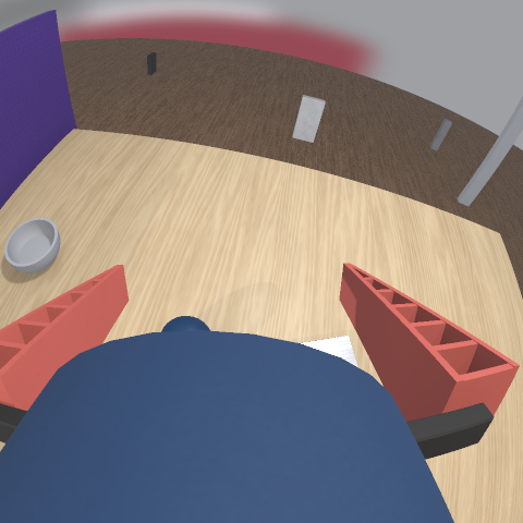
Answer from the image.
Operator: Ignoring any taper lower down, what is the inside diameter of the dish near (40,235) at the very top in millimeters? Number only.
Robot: 75
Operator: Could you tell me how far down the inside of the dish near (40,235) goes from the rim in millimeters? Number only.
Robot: 26
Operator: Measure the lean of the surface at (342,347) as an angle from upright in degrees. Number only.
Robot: 90
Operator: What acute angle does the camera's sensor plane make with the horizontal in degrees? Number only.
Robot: 37
